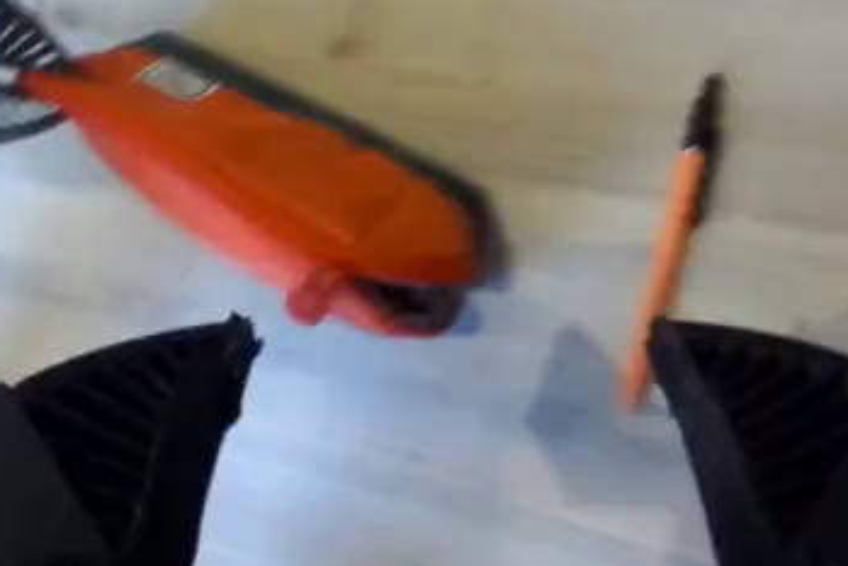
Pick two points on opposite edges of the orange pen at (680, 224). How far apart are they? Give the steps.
Physical span: about 14.7 cm
Endpoints: (633, 407), (719, 76)
Span in the image = sqrt((719 - 633)^2 + (407 - 76)^2) = 342 px
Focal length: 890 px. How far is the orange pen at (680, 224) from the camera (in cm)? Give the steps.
Distance = focal length * physical span / span in the image = 890 * 14.7 / 342 = 38.3 cm
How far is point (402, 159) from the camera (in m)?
0.431
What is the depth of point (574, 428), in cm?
39.5
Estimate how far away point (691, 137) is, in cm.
37.8
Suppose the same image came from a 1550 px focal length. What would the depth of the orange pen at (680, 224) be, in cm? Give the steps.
Distance = focal length * physical span / span in the image = 1550 * 14.7 / 342 = 66.6 cm
